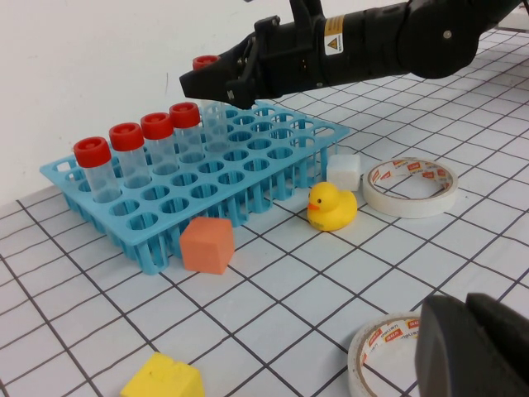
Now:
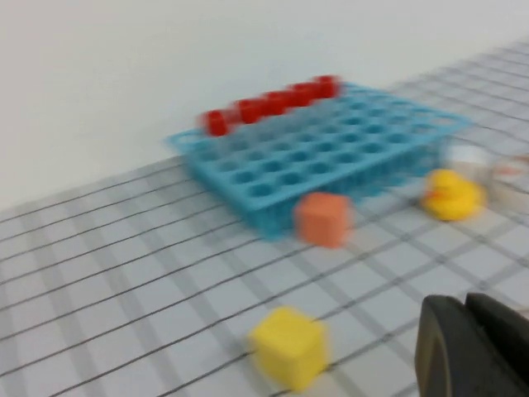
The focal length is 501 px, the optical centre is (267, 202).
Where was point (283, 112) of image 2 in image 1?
[161, 135]
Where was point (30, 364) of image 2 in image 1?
out of view
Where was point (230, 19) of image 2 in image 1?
[101, 39]
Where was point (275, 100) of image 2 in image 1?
[153, 124]
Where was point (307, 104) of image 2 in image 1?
[187, 125]
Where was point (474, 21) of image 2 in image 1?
hidden
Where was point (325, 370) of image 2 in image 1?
out of view
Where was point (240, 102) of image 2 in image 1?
[115, 129]
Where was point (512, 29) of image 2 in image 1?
hidden
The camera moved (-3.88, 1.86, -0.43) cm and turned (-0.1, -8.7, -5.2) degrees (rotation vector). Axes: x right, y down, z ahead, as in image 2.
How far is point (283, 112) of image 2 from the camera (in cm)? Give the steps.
Same point in image 1: (161, 135)
Lens distortion: small
Corrected for the turn = (161, 135) rotated by (0.1, 8.7, 5.2) degrees = (245, 130)
Shift in x = 245 - 283 = -38 px
Pixels from centre = 245 - 267 = -22 px
Depth = (focal length * move right - pixels from centre * move ahead) / shift = (501 * (-3.88) - (-22) * (-0.43)) / (-38) = (-1943.88 - 9.46) / (-38) = -1953.34 / (-38) = 51.4 cm
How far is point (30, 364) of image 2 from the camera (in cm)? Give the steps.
Same point in image 1: out of view, so can't triangulate
Depth: about 36.4 cm
